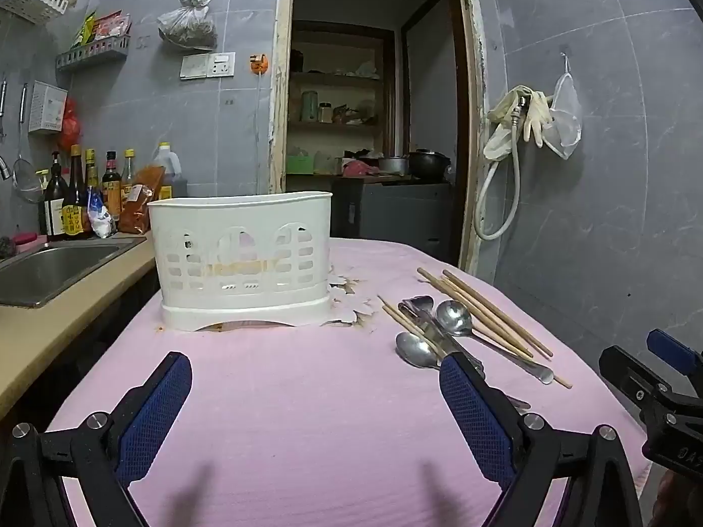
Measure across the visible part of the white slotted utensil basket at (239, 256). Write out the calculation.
True size ≈ 17.6 cm
Opposite edges: (158, 266), (330, 257)
Size in pixels = √((330 - 158)² + (266 - 257)²) = 172 px
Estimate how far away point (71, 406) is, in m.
0.156
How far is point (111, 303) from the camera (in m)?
0.372
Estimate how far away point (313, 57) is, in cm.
194.5
